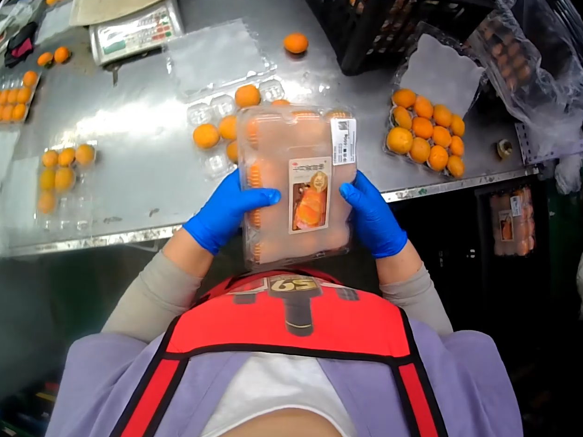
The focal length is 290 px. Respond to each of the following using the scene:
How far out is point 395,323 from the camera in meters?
0.255

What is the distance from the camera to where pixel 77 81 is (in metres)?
0.509

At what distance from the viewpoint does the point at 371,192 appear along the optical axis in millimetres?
402

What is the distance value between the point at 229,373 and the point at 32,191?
672mm

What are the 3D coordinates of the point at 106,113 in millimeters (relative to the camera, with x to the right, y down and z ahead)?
(-410, -245, 522)

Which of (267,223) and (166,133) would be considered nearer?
(267,223)

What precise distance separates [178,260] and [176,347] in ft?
0.486

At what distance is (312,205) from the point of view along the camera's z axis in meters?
0.377

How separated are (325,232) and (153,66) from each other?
0.525m

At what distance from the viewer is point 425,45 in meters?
0.467

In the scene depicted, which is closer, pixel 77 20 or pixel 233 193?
pixel 233 193

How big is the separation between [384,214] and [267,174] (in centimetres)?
16.9

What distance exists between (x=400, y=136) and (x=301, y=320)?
44.6cm

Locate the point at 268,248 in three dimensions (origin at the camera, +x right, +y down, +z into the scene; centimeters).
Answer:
(-3.1, 4.0, 38.5)

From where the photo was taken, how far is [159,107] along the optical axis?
1.754 feet

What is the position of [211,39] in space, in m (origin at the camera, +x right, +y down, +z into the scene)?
(-0.156, -0.405, 0.538)

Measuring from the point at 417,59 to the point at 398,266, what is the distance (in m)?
0.424

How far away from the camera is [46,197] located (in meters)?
0.463

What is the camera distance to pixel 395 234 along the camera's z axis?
15.28 inches

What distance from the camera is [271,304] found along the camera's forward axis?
0.868 ft
